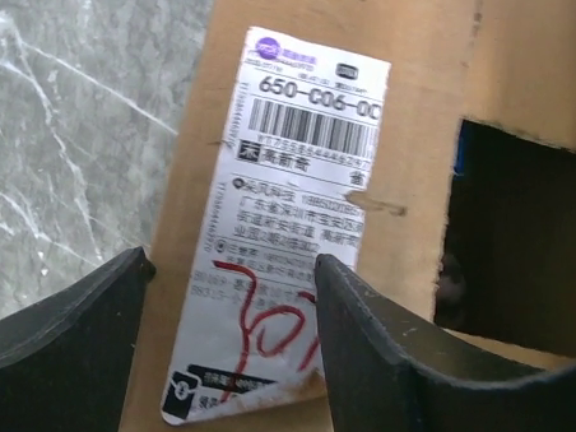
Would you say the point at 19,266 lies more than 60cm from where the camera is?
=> No.
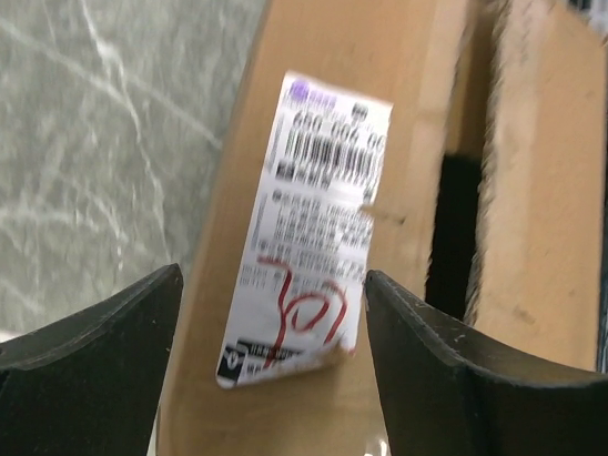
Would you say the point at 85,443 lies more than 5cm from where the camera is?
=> Yes.
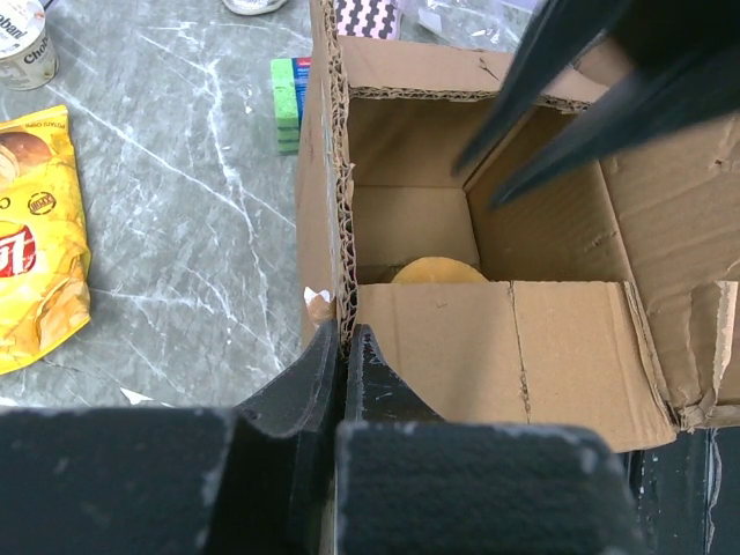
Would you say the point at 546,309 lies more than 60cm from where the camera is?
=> No.
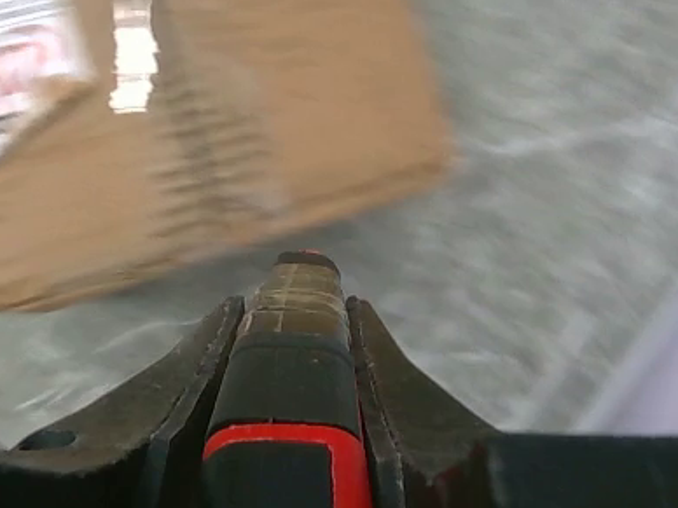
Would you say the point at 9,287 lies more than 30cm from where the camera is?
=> No.
